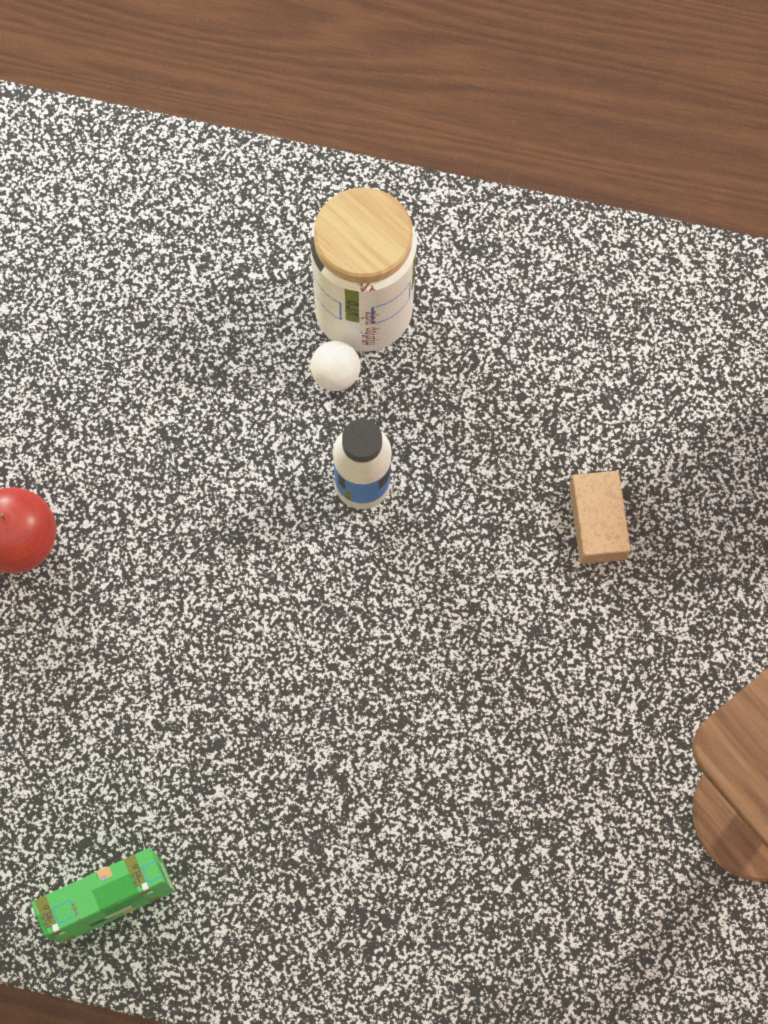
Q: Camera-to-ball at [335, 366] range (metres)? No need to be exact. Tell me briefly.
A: 1.4 meters.
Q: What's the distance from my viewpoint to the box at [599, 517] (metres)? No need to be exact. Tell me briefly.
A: Roughly 1.3 meters.
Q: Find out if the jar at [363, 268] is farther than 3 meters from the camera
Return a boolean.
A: False
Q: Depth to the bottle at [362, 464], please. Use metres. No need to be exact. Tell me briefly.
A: 1.3 meters, roughly.
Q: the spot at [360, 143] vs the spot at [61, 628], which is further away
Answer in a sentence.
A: The spot at [360, 143] is farther.
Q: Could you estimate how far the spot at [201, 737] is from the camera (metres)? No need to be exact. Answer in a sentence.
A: Its depth is about 1.3 meters.
